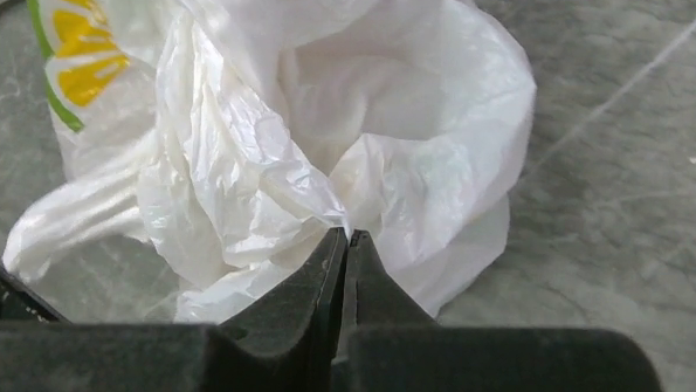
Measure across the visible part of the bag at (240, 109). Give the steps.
True span ≈ 18.9 cm
Opposite edges: (52, 109), (531, 109)
Apparent span = 531 − 52 = 479 px
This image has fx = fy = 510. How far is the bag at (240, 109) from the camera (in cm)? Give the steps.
Distance = focal length × true span / apparent span = 510 × 18.9 / 479 = 20.1 cm
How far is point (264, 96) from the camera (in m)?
0.145
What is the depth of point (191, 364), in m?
0.032
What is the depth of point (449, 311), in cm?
26.8
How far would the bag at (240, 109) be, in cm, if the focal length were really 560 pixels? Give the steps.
Distance = focal length × true span / apparent span = 560 × 18.9 / 479 = 22.1 cm
